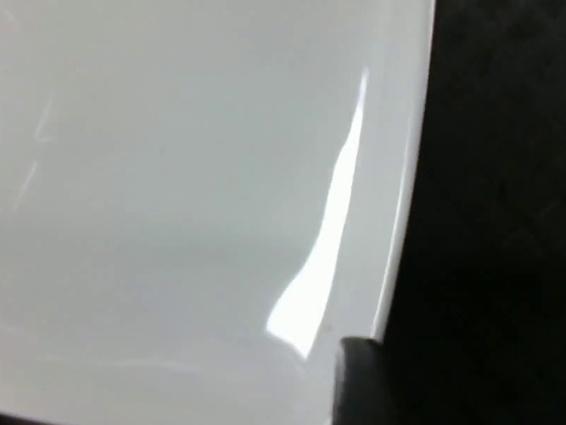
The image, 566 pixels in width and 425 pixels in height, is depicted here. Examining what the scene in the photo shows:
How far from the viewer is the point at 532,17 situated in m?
0.16

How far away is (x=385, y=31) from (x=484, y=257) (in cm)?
6.3

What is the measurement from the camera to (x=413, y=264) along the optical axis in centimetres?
16.9

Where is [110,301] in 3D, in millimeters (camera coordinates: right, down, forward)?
(-55, 28, 199)

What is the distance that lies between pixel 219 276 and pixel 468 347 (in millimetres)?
71

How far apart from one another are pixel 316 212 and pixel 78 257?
80 millimetres

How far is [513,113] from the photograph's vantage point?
0.16m

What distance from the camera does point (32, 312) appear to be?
0.21m

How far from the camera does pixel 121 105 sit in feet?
0.62

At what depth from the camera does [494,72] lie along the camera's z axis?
0.16m

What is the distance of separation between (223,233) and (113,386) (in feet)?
0.20

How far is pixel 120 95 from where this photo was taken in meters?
0.19

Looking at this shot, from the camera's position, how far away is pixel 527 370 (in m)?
0.17

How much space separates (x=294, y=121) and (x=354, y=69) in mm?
21

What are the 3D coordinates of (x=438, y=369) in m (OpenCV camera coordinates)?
(0.041, 0.042, 0.172)

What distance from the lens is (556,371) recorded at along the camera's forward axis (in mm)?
164

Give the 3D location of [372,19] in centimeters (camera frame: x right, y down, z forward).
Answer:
(2.3, -5.0, 16.6)

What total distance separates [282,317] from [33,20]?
0.12 m
